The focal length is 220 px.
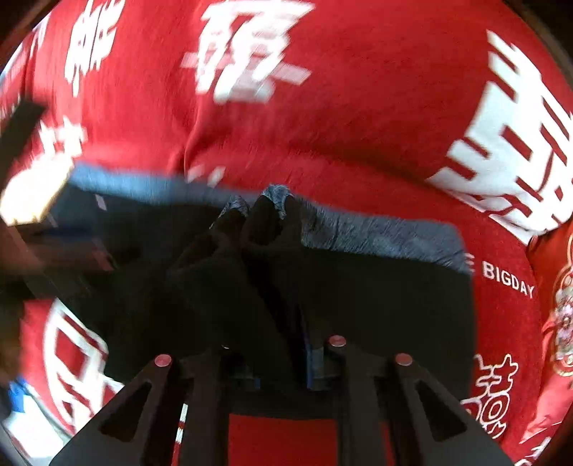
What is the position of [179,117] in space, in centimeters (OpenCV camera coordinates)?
(-13.5, -16.6, 23.6)

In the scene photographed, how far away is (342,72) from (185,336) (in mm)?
237

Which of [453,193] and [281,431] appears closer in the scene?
[281,431]

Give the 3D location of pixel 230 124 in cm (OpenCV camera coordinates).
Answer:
(-5.9, -13.8, 22.6)

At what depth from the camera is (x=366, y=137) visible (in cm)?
18.8

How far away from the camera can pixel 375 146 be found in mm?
195

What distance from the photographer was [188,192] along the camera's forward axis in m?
0.189

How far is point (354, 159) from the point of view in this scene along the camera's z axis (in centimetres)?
22.8

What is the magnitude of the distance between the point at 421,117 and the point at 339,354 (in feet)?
0.677

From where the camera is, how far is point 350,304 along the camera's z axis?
132mm

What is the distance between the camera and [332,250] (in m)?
0.152

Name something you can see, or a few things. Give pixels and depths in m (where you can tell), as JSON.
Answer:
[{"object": "pants", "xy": [258, 244]}, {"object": "red patterned cushion", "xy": [559, 305]}, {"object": "red bedspread", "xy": [358, 108], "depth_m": 0.165}]

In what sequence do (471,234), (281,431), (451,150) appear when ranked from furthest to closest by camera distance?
(471,234) → (451,150) → (281,431)

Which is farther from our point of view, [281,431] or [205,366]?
[281,431]

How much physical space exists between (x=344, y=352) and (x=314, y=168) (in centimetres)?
20.8

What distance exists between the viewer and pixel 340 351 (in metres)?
0.074

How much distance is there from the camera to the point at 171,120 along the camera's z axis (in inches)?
9.46

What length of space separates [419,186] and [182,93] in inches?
12.57
